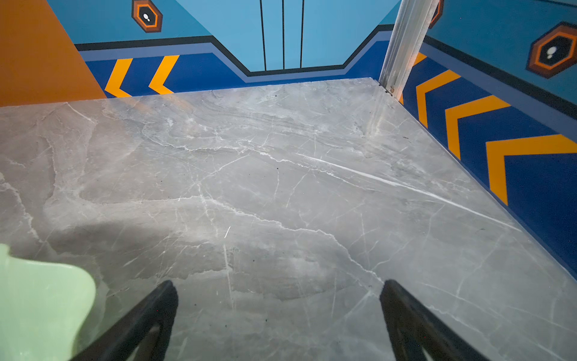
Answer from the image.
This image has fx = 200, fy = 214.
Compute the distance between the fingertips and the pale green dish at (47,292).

5.2 in

